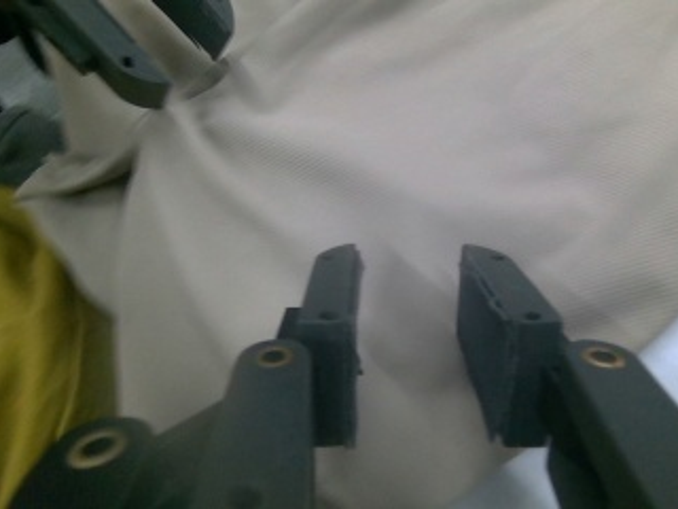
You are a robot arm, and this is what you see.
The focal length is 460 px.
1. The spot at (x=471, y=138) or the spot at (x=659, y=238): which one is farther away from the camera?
Of the two, the spot at (x=471, y=138) and the spot at (x=659, y=238), the farther is the spot at (x=471, y=138).
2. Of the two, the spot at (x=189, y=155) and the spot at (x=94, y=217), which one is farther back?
Comparing how far the spot at (x=189, y=155) and the spot at (x=94, y=217) are from the camera, the farther is the spot at (x=94, y=217).
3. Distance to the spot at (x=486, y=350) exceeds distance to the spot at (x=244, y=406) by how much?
How much farther the spot at (x=486, y=350) is than the spot at (x=244, y=406) from the camera: 21 millimeters.
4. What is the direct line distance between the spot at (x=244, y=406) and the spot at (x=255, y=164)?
A straight line from the spot at (x=244, y=406) to the spot at (x=255, y=164) would be 108 millimeters long.
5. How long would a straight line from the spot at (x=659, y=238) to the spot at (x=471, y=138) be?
The spot at (x=659, y=238) and the spot at (x=471, y=138) sit about 58 millimeters from each other.
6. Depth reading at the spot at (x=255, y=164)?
Seen from the camera, the spot at (x=255, y=164) lies at a depth of 154 millimeters.
